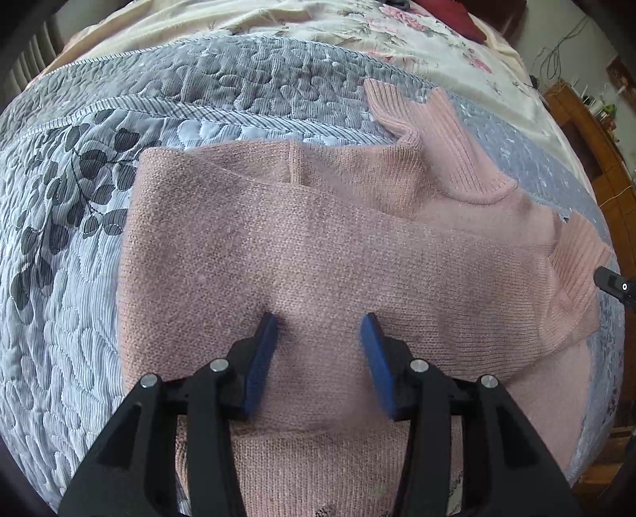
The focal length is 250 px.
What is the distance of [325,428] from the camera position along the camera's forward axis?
104 mm

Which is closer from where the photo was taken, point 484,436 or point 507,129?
point 484,436

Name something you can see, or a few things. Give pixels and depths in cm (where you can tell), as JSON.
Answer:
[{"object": "cuff", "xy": [576, 258]}, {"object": "cream floral bedspread", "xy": [417, 35]}, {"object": "grey-blue quilt", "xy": [71, 279]}, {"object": "pink knit turtleneck sweater", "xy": [301, 247], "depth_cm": 13.2}]

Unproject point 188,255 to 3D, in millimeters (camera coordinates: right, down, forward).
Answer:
(-64, -3, 108)

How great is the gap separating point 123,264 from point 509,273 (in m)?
0.282

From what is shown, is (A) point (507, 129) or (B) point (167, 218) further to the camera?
(A) point (507, 129)

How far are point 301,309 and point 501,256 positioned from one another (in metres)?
0.186

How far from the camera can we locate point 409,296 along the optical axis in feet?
0.456

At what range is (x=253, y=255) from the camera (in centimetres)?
12.3

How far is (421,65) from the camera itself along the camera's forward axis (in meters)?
0.250

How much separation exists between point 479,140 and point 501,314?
242mm

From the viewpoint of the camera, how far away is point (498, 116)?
0.946 feet

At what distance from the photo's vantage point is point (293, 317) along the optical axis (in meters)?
0.119

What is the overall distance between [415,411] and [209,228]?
4.78 inches

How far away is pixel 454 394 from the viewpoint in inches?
2.57

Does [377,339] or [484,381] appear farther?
[377,339]

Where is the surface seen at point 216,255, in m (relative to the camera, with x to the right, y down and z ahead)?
(-0.052, -0.003, 0.115)

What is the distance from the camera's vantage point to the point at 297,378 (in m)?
0.109
